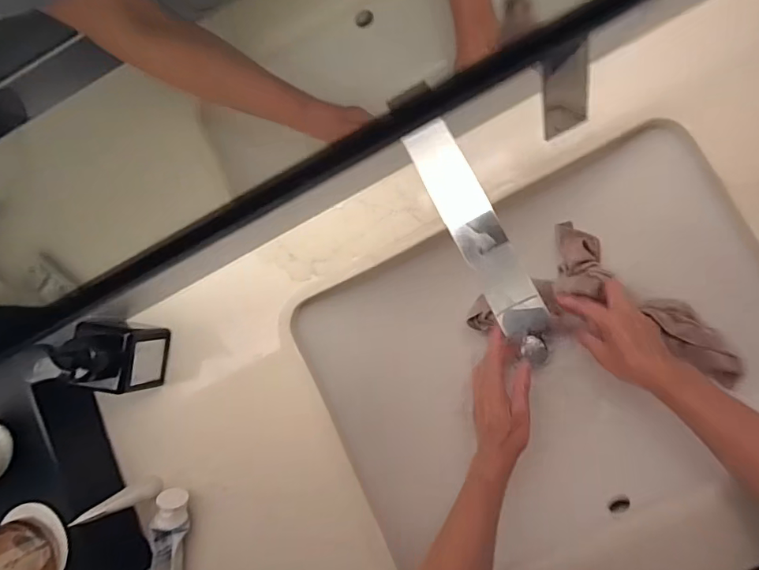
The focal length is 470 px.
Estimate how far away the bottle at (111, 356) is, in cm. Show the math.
Edge pixels: (38, 346), (167, 364)
Physical size ~ 13.2 cm
Size in the image = sqrt((167 - 38)**2 + (364 - 346)**2) = 130 px
Distance = focal length * physical size / size in the image = 470 * 13.2 / 130 = 47.7 cm
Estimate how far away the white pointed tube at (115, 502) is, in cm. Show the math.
Edge pixels: (68, 524), (163, 481)
Physical size ~ 10.7 cm
Size in the image = sqrt((163 - 68)**2 + (524 - 481)**2) = 104 px
Distance = focal length * physical size / size in the image = 470 * 10.7 / 104 = 48.4 cm
